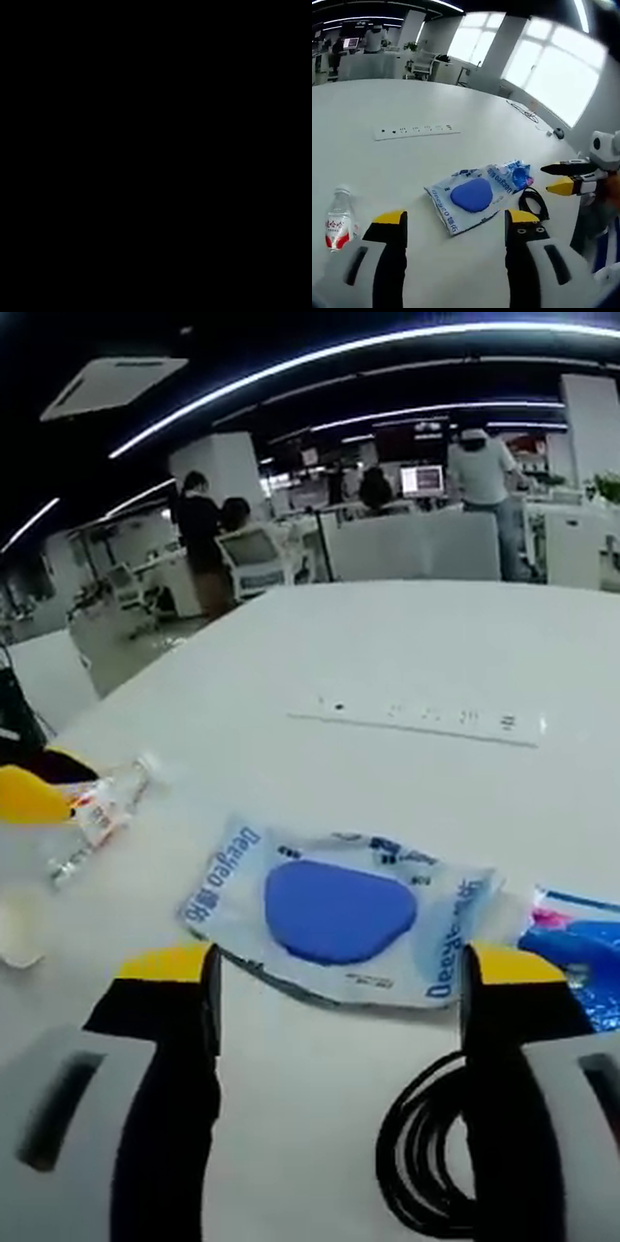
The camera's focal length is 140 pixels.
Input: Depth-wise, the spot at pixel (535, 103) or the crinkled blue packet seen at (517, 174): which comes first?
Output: crinkled blue packet seen at (517, 174)
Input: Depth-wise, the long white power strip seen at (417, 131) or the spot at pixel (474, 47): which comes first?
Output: long white power strip seen at (417, 131)
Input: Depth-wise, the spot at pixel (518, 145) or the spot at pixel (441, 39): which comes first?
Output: spot at pixel (518, 145)
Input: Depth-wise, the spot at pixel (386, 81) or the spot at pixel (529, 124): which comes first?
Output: spot at pixel (386, 81)
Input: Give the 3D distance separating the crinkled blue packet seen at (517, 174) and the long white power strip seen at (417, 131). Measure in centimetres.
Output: 34
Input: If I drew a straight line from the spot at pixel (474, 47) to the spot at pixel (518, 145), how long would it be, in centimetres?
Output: 351
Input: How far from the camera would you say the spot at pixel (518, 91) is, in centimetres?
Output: 225
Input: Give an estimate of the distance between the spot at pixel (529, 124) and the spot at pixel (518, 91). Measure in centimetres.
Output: 163
